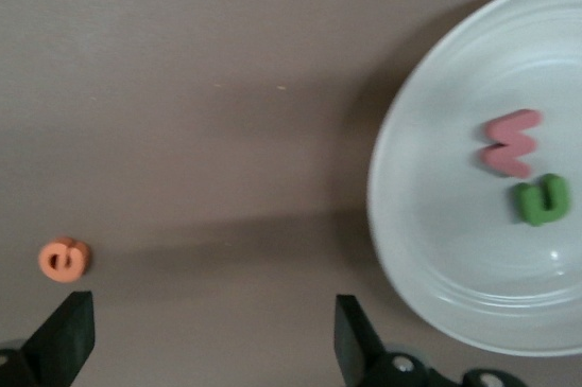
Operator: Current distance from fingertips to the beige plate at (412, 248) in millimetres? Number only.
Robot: 119
